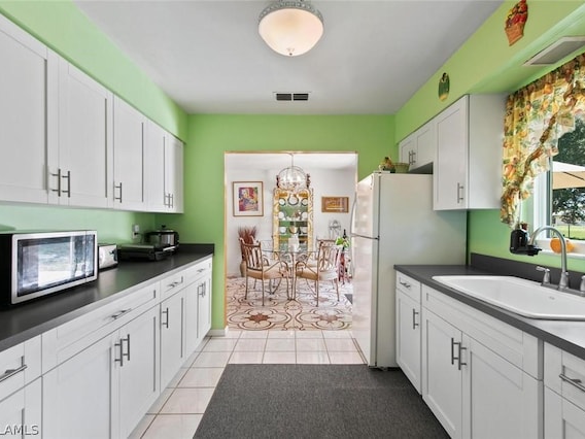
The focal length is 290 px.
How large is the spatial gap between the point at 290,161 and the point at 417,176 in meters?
3.85

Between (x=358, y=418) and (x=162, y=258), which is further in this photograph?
(x=162, y=258)

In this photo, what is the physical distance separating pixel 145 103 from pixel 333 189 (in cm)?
500

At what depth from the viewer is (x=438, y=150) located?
2.45 meters

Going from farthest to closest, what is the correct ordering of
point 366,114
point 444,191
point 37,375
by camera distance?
point 366,114 → point 444,191 → point 37,375

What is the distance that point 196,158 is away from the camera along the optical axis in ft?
11.2

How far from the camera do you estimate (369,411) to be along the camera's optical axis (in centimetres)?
202

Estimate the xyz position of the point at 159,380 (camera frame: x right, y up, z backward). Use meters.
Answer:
(-0.89, -1.08, -1.99)

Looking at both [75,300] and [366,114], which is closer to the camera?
[75,300]

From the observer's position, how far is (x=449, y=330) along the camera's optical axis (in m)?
1.67

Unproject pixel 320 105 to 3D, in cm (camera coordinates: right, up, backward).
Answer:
(30, 119, -308)

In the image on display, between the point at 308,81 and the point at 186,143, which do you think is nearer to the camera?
the point at 308,81

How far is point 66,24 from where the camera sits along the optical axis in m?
1.60

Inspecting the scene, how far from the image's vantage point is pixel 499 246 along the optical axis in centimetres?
218

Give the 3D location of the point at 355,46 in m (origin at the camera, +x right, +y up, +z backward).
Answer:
(0.44, 1.19, -2.03)

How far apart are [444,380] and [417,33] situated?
7.05ft

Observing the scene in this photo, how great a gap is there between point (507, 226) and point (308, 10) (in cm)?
193

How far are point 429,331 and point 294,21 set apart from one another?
2023mm

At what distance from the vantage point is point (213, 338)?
3321 mm

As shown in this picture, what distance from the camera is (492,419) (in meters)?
1.30

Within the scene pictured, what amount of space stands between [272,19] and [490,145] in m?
1.68

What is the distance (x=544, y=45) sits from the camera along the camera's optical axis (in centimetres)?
148

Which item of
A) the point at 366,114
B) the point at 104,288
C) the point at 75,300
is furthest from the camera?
the point at 366,114
